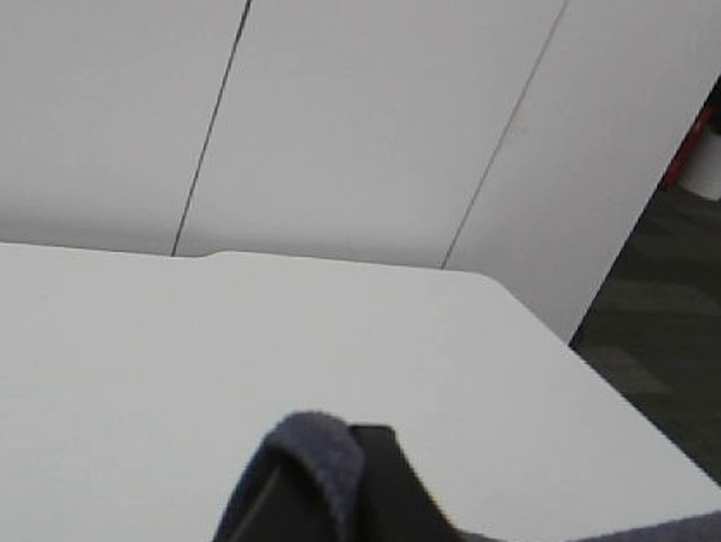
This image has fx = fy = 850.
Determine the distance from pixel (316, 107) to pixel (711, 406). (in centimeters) approx. 233 centimeters
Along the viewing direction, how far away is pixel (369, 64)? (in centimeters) approx. 96 centimeters
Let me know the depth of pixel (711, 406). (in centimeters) approx. 285 centimeters
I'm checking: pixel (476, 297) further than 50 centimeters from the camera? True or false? true
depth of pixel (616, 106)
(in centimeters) approx. 123 centimeters
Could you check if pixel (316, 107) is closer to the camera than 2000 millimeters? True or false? true
